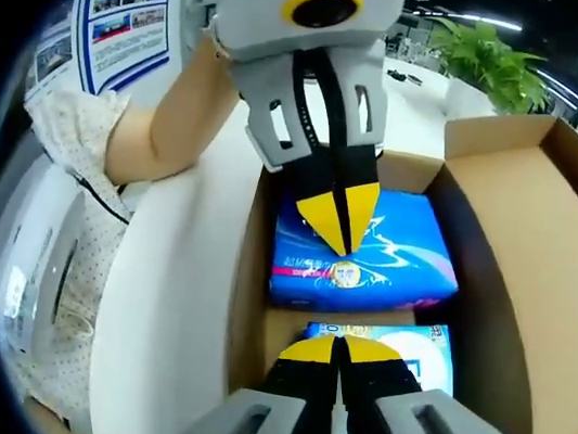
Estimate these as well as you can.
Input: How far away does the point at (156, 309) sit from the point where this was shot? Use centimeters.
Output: 17.2 cm.
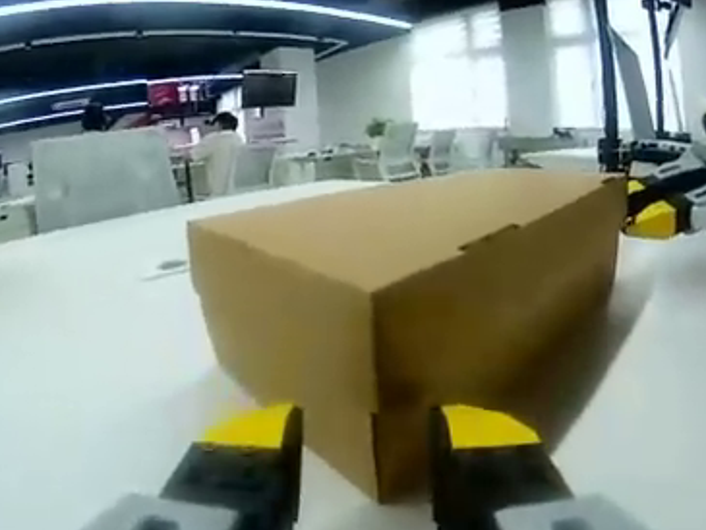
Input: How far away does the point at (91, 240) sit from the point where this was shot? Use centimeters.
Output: 66.1 cm.
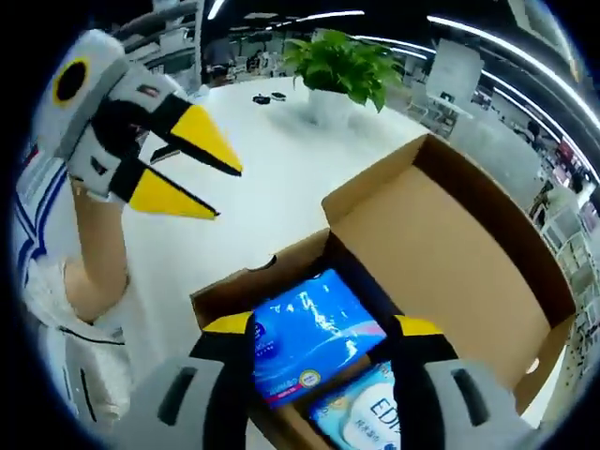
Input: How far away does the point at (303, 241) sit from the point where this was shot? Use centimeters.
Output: 18.3 cm.
